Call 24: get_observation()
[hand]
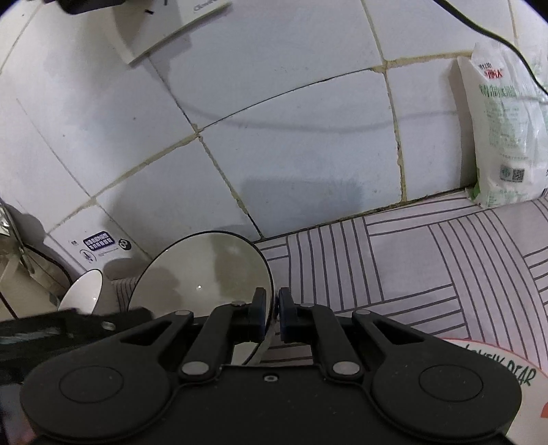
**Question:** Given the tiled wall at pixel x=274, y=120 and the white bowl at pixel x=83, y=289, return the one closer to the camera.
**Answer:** The tiled wall, by the look of it.

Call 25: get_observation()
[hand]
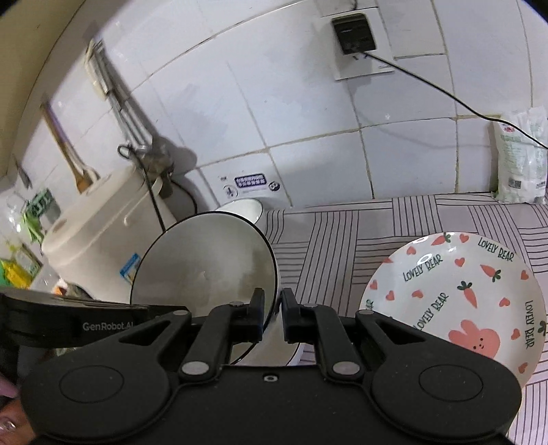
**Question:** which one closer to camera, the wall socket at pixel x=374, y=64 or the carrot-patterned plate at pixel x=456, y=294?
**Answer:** The carrot-patterned plate, I think.

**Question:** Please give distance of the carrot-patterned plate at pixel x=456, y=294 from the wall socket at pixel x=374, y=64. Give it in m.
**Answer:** That's roughly 0.288 m.

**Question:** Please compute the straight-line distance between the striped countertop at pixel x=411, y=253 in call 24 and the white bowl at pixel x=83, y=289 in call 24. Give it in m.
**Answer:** They're about 0.374 m apart.

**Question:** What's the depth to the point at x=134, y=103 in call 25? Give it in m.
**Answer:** The depth is 0.387 m.

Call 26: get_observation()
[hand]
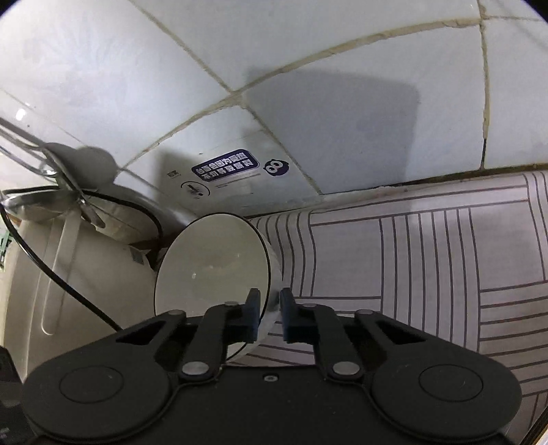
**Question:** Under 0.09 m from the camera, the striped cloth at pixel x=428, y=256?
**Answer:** Nope.

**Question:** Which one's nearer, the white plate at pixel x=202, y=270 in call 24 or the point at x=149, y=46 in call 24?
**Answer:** The point at x=149, y=46 in call 24 is the nearer one.

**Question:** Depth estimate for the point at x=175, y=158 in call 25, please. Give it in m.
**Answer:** About 0.463 m from the camera.

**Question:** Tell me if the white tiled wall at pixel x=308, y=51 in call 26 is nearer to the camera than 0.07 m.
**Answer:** Nope.

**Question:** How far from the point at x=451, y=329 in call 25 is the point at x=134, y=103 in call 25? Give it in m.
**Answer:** They're about 0.580 m apart.

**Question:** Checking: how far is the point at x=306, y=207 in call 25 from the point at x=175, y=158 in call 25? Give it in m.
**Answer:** About 0.270 m.

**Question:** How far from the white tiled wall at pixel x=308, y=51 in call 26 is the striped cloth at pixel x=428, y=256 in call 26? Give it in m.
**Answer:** I'd say 0.149 m.

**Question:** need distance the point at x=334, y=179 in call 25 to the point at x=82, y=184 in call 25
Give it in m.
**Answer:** I get 0.641 m.

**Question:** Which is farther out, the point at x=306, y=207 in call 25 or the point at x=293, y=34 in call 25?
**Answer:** The farther one is the point at x=306, y=207 in call 25.

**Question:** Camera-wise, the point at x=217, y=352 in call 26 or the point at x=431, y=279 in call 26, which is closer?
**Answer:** The closer one is the point at x=217, y=352 in call 26.

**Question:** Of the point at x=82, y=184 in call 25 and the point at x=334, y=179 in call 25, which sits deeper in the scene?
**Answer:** The point at x=82, y=184 in call 25, I'd say.

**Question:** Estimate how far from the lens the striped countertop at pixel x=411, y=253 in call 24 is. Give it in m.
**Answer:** Its depth is about 0.180 m.

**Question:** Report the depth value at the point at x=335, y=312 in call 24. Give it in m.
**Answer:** 0.176 m or so.

